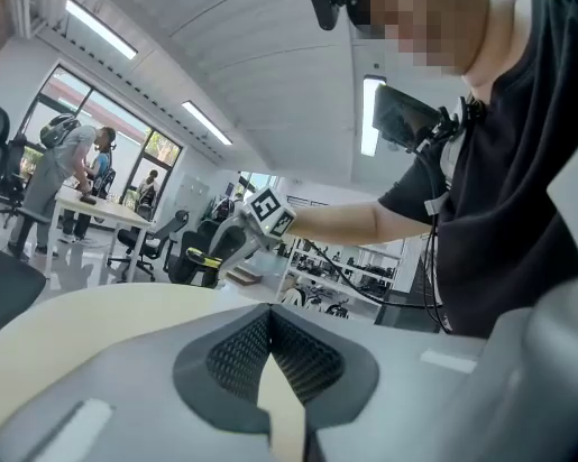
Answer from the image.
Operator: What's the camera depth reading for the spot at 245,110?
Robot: Around 7.8ft
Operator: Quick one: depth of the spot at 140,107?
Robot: Around 7.5ft
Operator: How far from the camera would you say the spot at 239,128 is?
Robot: Around 9.0ft
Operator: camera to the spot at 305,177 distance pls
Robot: Around 12.9ft
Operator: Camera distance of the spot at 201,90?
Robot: Around 5.9ft
